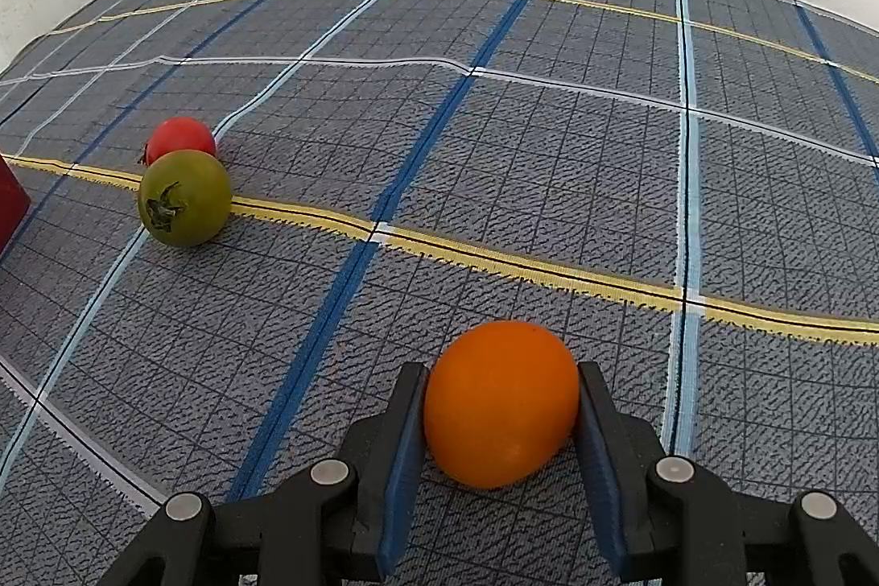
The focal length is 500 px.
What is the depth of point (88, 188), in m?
0.187
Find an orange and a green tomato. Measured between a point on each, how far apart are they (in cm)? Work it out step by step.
Orange: at (502, 393), depth ≈ 9.6 cm
Green tomato: at (185, 193), depth ≈ 14.1 cm
Offset in the image plane ≈ 11.5 cm
Depth offset = 14.1 - 9.6 = 4.5 cm
Distance = √(offset in the image plane² + depth offset²) = √(11.5² + 4.5²) = 12.3 cm
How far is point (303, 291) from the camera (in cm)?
14.7
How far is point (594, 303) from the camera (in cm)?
14.4
